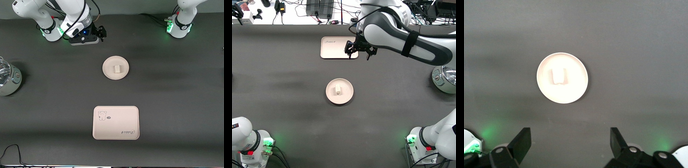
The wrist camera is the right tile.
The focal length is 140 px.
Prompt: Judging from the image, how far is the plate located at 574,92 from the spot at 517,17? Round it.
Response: 0.35m

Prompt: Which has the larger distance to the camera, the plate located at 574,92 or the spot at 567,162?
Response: the spot at 567,162

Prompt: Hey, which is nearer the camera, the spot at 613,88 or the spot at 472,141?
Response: the spot at 613,88

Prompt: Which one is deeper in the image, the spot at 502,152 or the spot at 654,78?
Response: the spot at 654,78

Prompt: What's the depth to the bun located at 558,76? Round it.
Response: 0.49m

